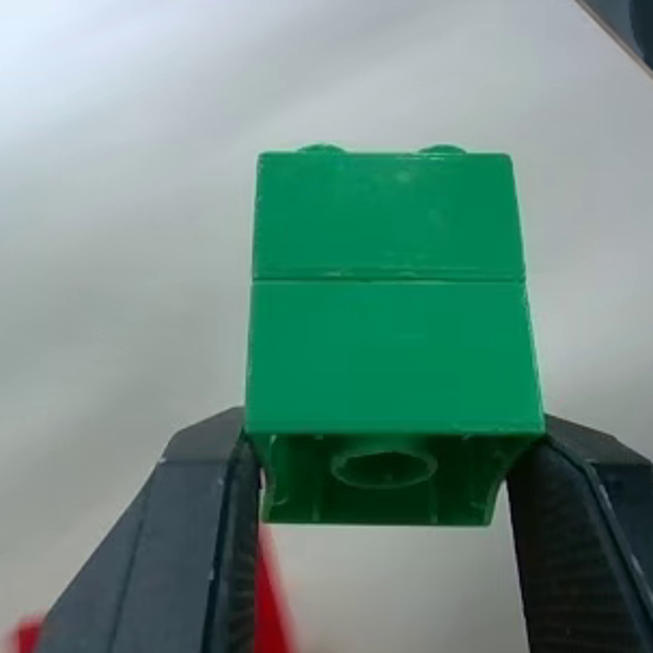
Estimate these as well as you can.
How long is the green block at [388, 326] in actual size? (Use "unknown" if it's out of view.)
4.4 cm
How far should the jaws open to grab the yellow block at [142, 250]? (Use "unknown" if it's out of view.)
unknown
